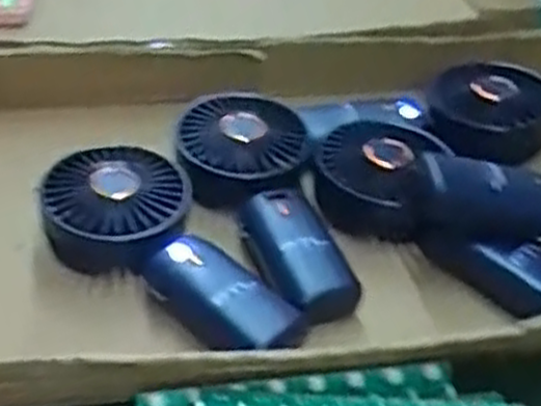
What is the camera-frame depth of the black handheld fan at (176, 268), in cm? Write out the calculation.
Opposite edges: (44, 176), (307, 329)
Real size parallel to the image plane ≈ 17.7 cm
Size in the image = sqrt((307 - 44)^2 + (329 - 176)^2) = 304 px
Focal length ≈ 830 px
Depth = focal length * real size / size in the image = 830 * 17.7 / 304 = 48.3 cm
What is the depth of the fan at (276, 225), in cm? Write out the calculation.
Opposite edges: (233, 92), (313, 324)
Real size parallel to the image plane ≈ 15.3 cm
Size in the image = sqrt((313 - 233)^2 + (324 - 92)^2) = 245 px
Depth = focal length * real size / size in the image = 830 * 15.3 / 245 = 51.8 cm
